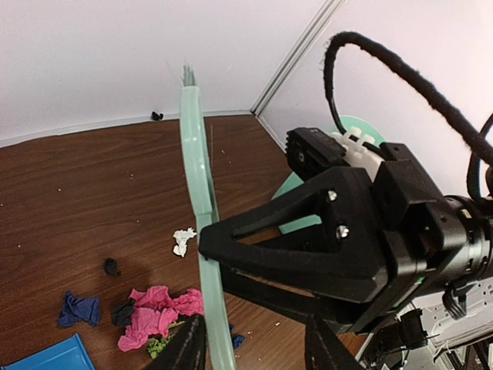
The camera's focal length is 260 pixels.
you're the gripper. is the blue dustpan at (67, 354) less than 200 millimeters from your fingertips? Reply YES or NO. NO
